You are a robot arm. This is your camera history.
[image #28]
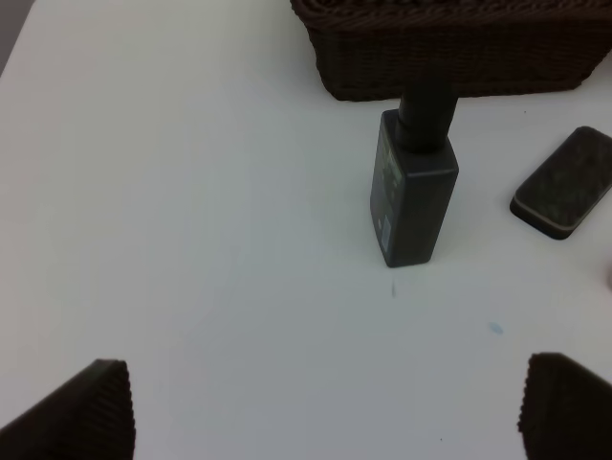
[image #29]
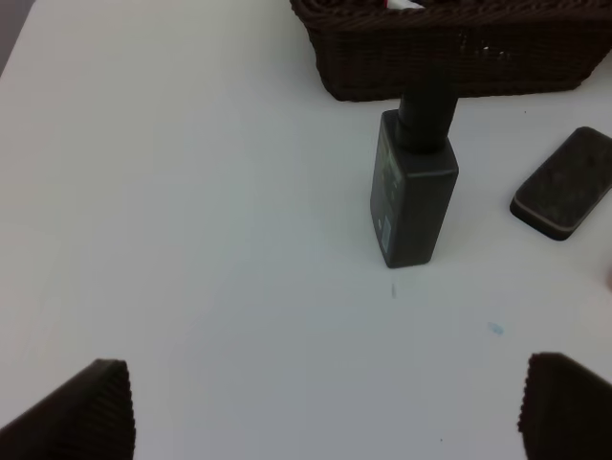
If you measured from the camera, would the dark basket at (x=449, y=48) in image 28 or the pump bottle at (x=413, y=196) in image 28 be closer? pump bottle
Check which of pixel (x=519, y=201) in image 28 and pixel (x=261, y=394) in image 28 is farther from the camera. pixel (x=519, y=201) in image 28
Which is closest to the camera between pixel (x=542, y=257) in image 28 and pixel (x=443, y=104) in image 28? pixel (x=443, y=104) in image 28
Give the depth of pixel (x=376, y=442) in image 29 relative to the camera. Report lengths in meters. 0.344
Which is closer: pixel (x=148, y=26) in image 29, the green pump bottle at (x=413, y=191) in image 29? green pump bottle at (x=413, y=191) in image 29
